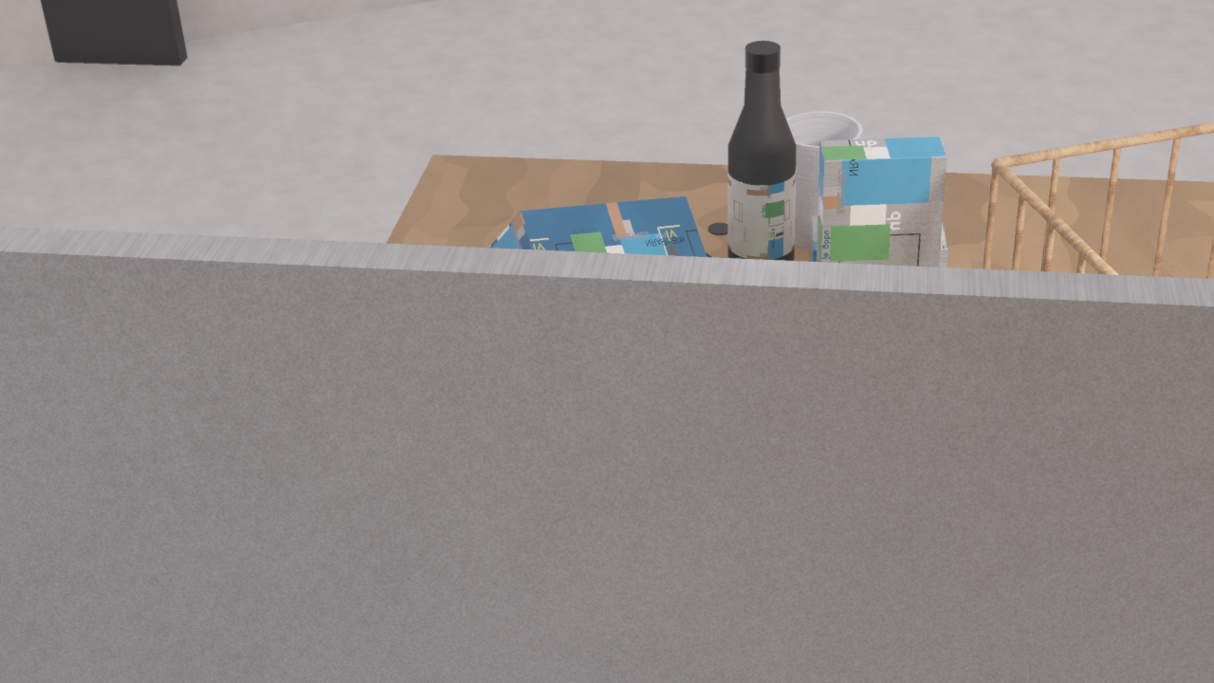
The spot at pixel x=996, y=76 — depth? ~4.08 m
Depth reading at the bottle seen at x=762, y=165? ~1.48 m
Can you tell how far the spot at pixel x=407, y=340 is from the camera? ~0.70 m
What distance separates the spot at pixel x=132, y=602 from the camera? ~0.81 m
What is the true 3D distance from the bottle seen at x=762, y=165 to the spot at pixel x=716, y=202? ~0.23 m
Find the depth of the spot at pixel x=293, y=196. ~3.71 m
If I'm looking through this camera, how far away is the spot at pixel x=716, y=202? ~1.71 m
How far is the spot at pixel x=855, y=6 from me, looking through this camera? ~4.47 m
